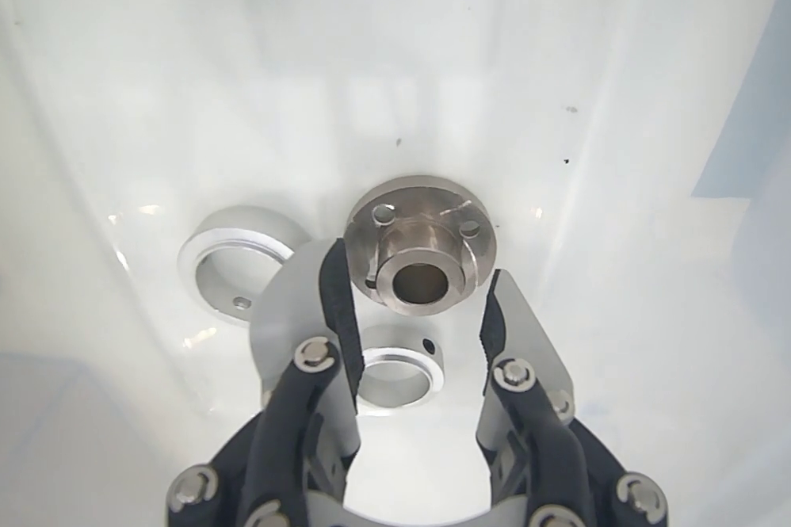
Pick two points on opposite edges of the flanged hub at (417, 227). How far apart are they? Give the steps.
Actual size ≈ 4.8 cm
Edge pixels: (409, 176), (432, 314)
Apparent size = sqrt((432 - 409)^2 + (314 - 176)^2) = 140 px
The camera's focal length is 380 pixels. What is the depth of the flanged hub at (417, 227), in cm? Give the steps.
Distance from the camera = focal length * actual size / apparent size = 380 * 4.8 / 140 = 13.0 cm
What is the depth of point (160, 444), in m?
0.23
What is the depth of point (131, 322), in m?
0.17
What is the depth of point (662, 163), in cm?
12.6
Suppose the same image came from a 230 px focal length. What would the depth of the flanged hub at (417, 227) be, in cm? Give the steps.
Distance from the camera = focal length * actual size / apparent size = 230 * 4.8 / 140 = 7.9 cm
